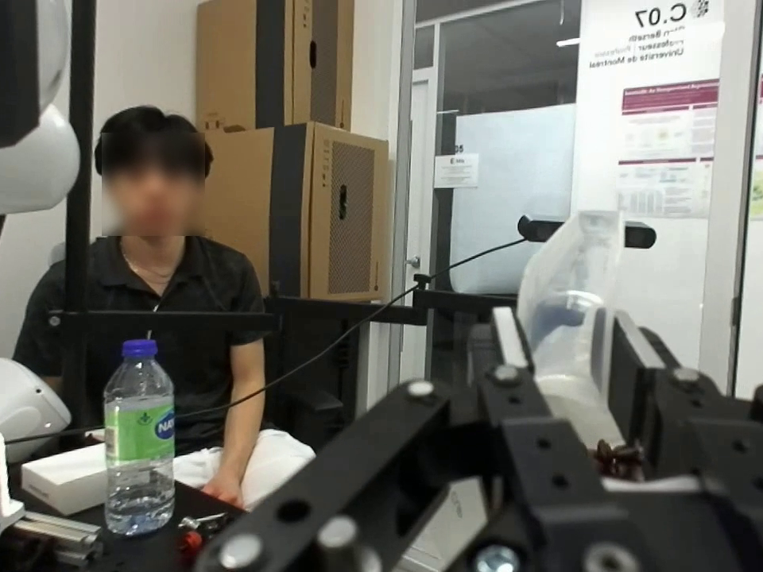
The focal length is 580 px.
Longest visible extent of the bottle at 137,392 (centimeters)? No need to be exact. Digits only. 21
